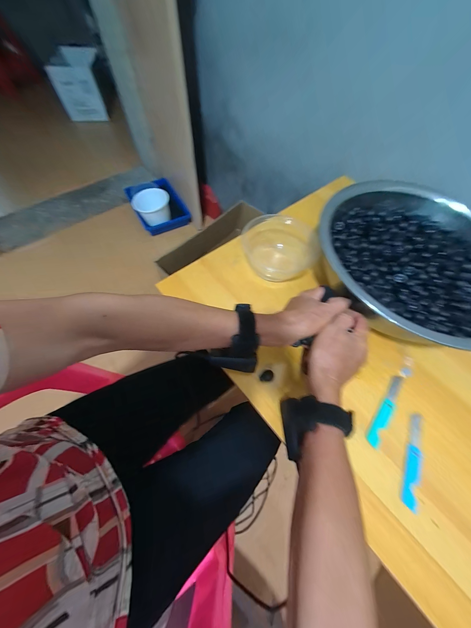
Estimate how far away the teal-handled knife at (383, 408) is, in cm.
31.1
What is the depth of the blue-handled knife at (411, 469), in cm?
28.8
